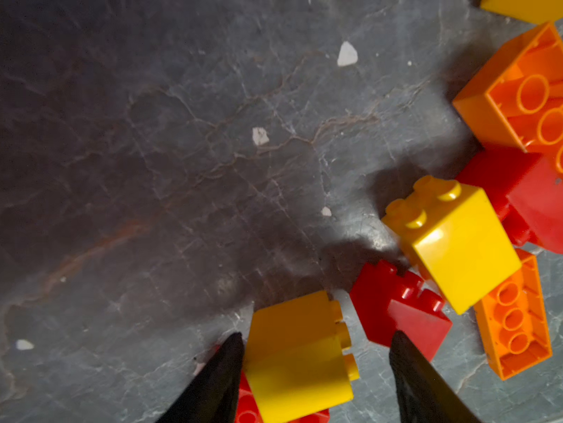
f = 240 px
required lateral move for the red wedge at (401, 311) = right
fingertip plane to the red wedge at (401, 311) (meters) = 0.005
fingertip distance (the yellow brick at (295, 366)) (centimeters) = 1.0
